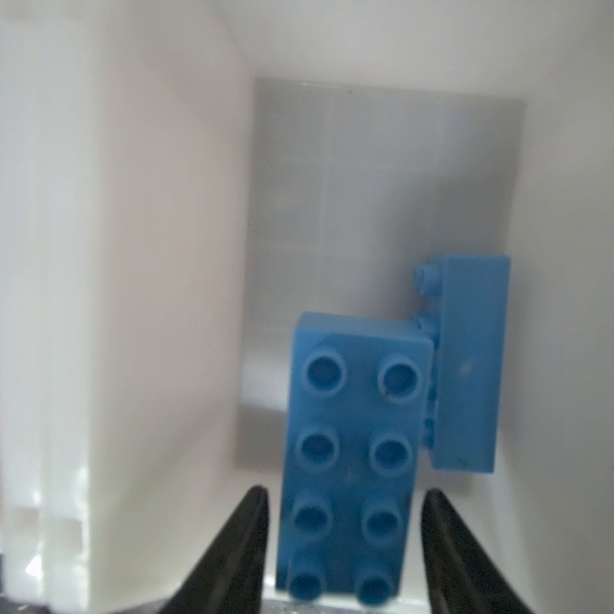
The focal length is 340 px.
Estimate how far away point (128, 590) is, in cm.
7.9
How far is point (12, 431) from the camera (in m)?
0.06
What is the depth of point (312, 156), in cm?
12.5
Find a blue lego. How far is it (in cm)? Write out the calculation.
Position in the image: (461, 284)
Edges: (448, 469), (463, 255)
Apparent size = √((463 - 448)² + (469 - 255)²) = 215 px
Actual size ≈ 6.0 cm
Depth = focal length · actual size / apparent size = 340 · 6.0 / 215 = 9.5 cm
